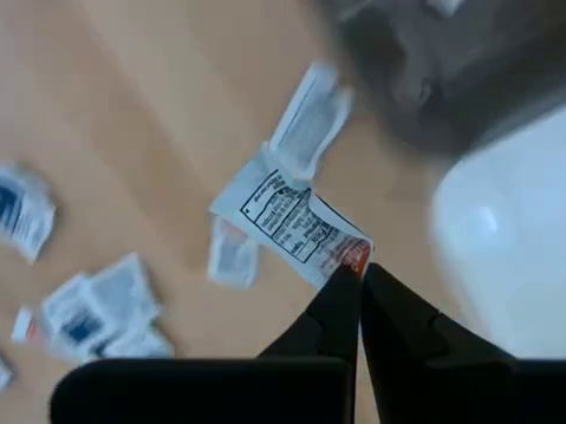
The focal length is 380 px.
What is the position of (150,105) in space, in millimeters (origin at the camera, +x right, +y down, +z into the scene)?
(-77, -62, 232)

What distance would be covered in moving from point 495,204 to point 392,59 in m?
0.105

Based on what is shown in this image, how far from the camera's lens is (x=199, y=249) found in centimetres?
25.9

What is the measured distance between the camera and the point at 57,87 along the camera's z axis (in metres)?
0.235

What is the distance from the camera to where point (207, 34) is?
0.214m

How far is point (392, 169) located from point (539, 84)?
0.088 metres

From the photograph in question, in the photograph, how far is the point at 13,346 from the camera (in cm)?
31.8

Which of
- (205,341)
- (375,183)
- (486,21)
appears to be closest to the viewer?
(486,21)

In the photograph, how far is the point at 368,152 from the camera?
224 millimetres

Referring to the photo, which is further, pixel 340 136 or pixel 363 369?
pixel 363 369

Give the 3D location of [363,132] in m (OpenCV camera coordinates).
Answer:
(0.047, -0.046, 0.220)

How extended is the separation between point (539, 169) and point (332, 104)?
0.409 feet

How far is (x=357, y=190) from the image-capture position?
233mm

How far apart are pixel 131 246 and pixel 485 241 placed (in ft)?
0.756

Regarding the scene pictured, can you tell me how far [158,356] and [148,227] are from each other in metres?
0.104

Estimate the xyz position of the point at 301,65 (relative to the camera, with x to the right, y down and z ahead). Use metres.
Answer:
(0.011, -0.081, 0.212)

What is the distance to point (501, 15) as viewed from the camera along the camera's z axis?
0.182 metres

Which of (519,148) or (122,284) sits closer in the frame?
(519,148)

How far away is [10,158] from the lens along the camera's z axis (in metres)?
0.256

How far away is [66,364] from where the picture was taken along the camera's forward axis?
317 millimetres

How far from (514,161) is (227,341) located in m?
0.227

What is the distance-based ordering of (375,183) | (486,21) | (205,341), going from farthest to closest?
(205,341)
(375,183)
(486,21)

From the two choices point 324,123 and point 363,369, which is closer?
point 324,123
